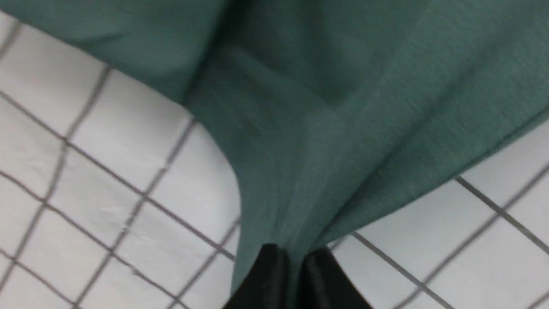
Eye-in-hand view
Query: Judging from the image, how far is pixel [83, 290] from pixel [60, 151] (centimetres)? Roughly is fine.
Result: 8
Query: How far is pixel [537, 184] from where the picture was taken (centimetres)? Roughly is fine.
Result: 19
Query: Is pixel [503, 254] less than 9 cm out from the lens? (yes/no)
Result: No.
